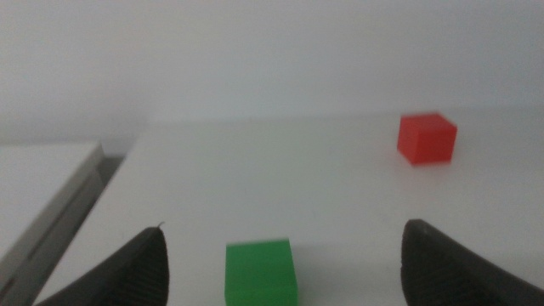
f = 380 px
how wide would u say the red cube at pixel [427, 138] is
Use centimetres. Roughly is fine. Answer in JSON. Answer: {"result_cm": 7}
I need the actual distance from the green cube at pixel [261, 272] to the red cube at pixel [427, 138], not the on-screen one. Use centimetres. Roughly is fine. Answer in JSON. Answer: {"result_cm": 29}
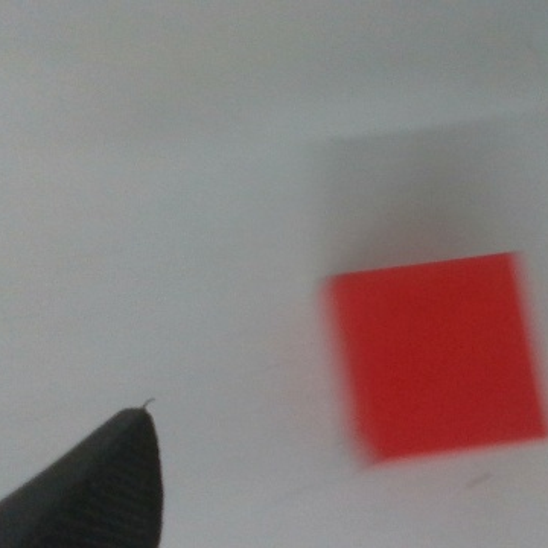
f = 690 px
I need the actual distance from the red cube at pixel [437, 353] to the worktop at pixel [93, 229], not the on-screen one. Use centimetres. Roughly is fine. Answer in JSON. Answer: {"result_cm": 12}
